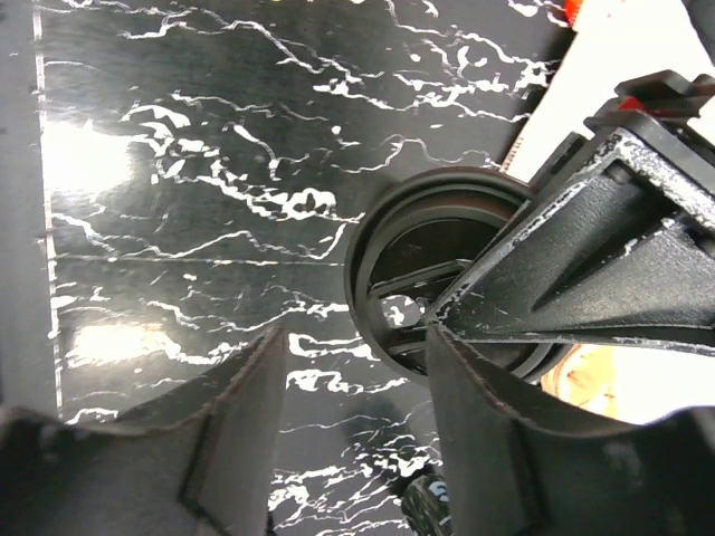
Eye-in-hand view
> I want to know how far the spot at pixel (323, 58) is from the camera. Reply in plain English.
About 13.0 inches from the camera.
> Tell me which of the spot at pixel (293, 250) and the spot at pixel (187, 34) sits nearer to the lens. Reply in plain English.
The spot at pixel (187, 34), I think.
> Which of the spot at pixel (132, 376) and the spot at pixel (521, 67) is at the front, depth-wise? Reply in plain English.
The spot at pixel (132, 376) sits closer.
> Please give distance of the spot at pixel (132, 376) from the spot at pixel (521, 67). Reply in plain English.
17.2 inches
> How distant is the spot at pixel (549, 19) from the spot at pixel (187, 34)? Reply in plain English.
About 12.7 inches apart.
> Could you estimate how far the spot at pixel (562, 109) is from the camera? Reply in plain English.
It's about 16.3 inches away.
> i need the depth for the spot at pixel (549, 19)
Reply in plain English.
The spot at pixel (549, 19) sits about 15.8 inches away.
